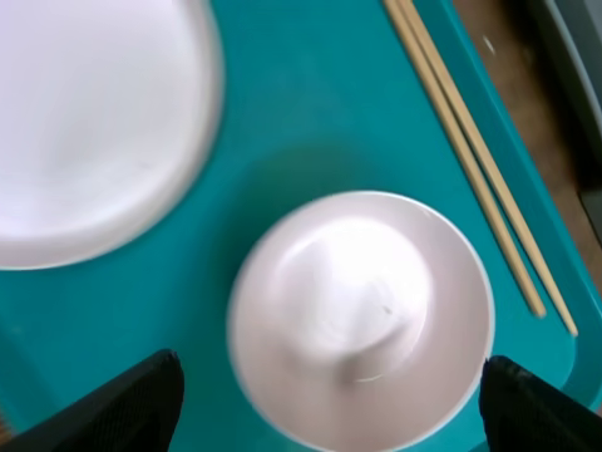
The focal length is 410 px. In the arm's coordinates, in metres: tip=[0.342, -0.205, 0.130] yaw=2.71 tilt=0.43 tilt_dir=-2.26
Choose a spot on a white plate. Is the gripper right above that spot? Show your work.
White plate: at (361, 312)
Where the gripper would land: (306, 285)
Gap right in the image ≈ 0.029 m
Gap up in the image ≈ -0.014 m
Image right, in the arm's axes = (cos(yaw), sin(yaw)) = (cos(2.71), sin(2.71)) = (-0.908, 0.418)
Image up, in the arm's axes = (-sin(yaw), cos(yaw)) = (-0.418, -0.908)
Move = gap right · image right + gap up · image up = 0.029 · (-0.908, 0.418) + (-0.014) · (-0.418, -0.908) = (-0.020, 0.025) m
Goal = tip + move = (0.342, -0.205) + (-0.020, 0.025) = (0.322, -0.180) m
Distance to move = √((-0.020)² + 0.025²) = 0.032 m
Lined up (within 0.02 m)? 0.032 ≥ 0.02, so no
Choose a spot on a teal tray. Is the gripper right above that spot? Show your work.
Teal tray: at (330, 127)
Where the gripper would land: (306, 285)
Gap right in the image ≈ 0.013 m
Gap up in the image ≈ 0.083 m
Image right, in the arm's axes = (cos(yaw), sin(yaw)) = (cos(2.71), sin(2.71)) = (-0.908, 0.418)
Image up, in the arm's axes = (-sin(yaw), cos(yaw)) = (-0.418, -0.908)
Move = gap right · image right + gap up · image up = 0.013 · (-0.908, 0.418) + 0.083 · (-0.418, -0.908) = (-0.046, -0.070) m
Goal = tip + move = (0.342, -0.205) + (-0.046, -0.070) = (0.296, -0.275) m
Distance to move = √((-0.046)² + (-0.070)²) = 0.084 m
Lined up (within 0.02 m)? 0.084 ≥ 0.02, so no
